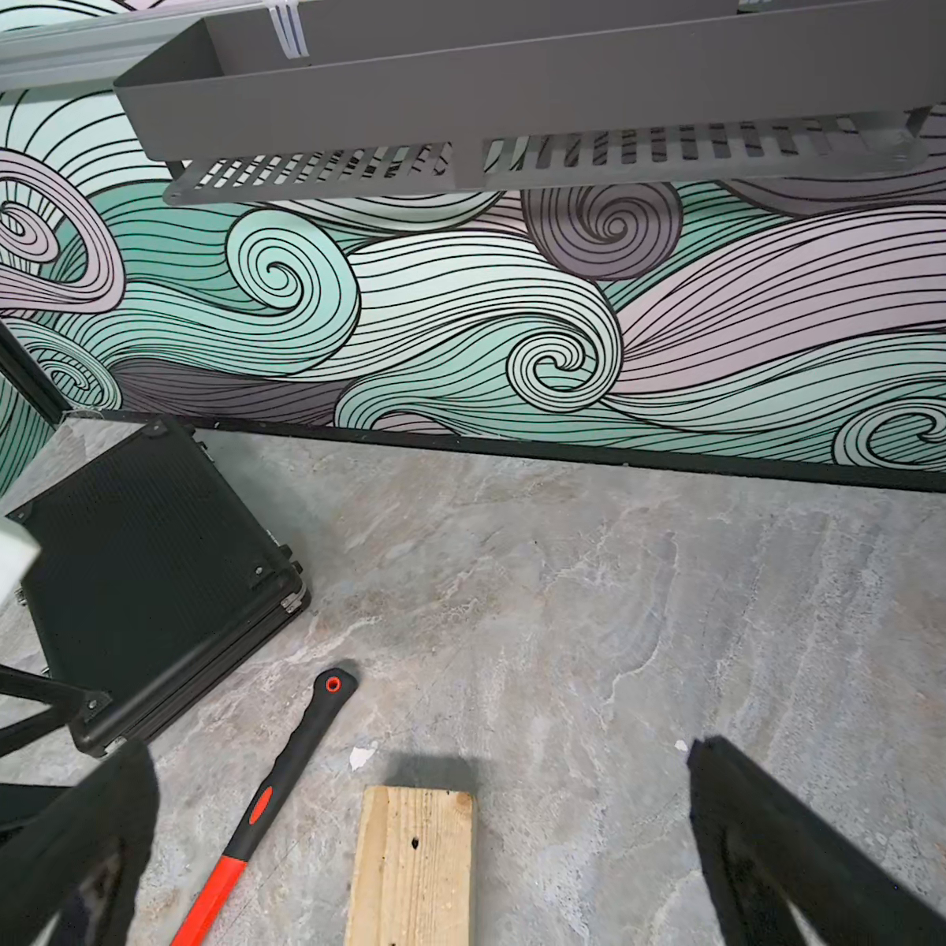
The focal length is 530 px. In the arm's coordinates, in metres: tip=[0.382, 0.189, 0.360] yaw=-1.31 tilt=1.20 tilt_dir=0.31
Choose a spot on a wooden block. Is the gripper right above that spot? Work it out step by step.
Wooden block: at (411, 875)
Going straight down, the gripper lands at: (488, 927)
Gap right in the image ≈ -0.046 m
Gap up in the image ≈ 0.023 m
Image right, in the arm's axes = (cos(yaw), sin(yaw)) = (cos(-1.31), sin(-1.31)) = (0.258, -0.966)
Image up, in the arm's axes = (-sin(yaw), cos(yaw)) = (0.966, 0.258)
Move = gap right × image right + gap up × image up = -0.046 × (0.258, -0.966) + 0.023 × (0.966, 0.258) = (0.010, 0.050) m
New position = tip + move = (0.382, 0.189) + (0.010, 0.050) = (0.392, 0.239) m
Length of the move = √(0.010² + 0.050²) = 0.051 m
Lined up (within 0.02 m)? 0.051 ≥ 0.02, so no
